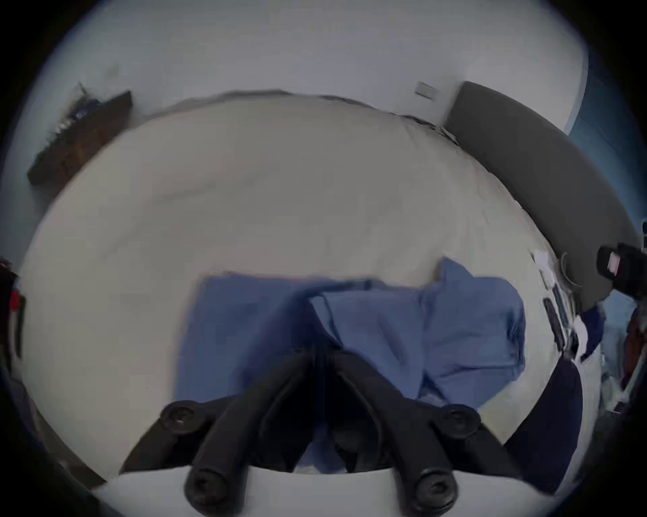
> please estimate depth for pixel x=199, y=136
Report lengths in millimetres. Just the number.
360
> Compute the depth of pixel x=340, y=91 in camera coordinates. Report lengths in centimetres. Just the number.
88.3
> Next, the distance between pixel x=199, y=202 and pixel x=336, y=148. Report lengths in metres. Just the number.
0.290
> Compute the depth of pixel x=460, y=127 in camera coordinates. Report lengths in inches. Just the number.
35.2
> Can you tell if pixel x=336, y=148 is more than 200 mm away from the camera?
yes
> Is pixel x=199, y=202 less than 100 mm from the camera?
no
